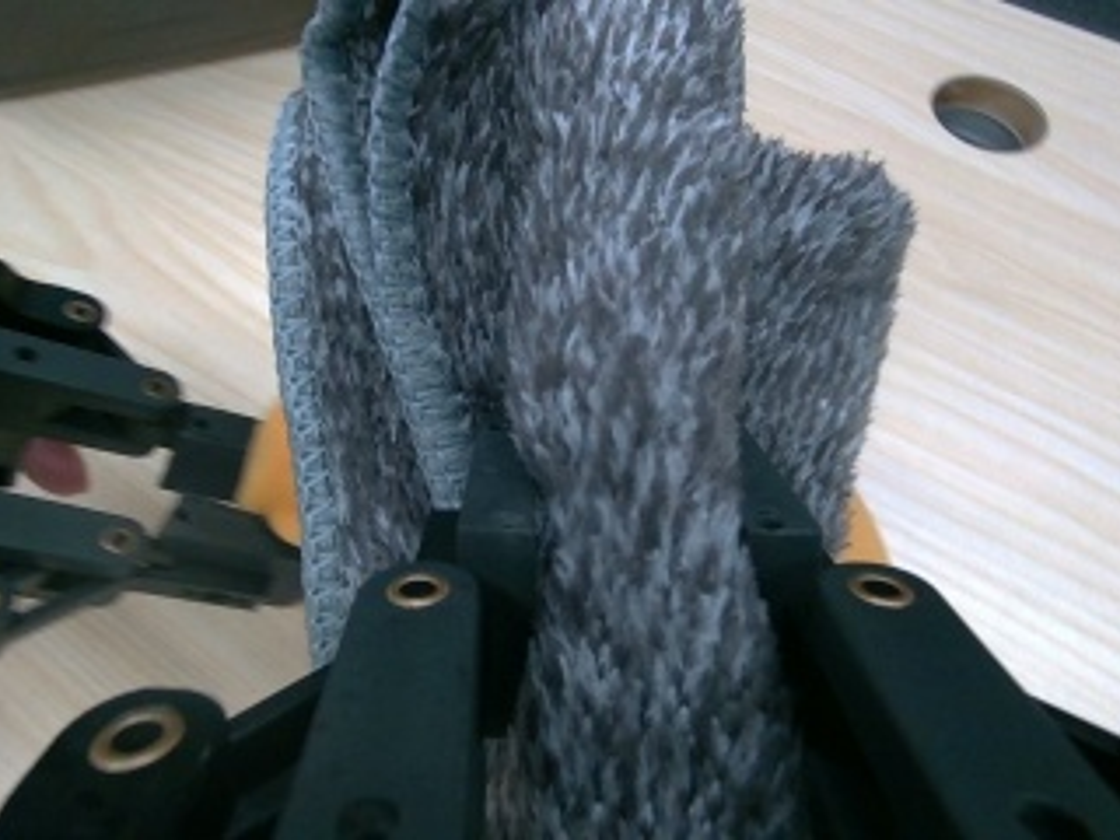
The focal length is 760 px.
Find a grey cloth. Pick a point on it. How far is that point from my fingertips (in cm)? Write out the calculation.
Where the fingertips would meet: pixel (601, 464), depth ≈ 11.2 cm
Grey cloth: pixel (624, 351), depth ≈ 7.9 cm
Forward = object depth − fingertip depth = 7.9 − 11.2 = -3.3 cm
Right of the fingertips ≈ 0.0 cm
Down from the fingertips ≈ -1.4 cm
Total distance = √(forward² + right² + down²) = √((-3.3)² + 0.0² + (-1.4)²) = 3.6 cm
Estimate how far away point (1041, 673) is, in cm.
21.6
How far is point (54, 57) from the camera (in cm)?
33.3
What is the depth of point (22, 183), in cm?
30.0
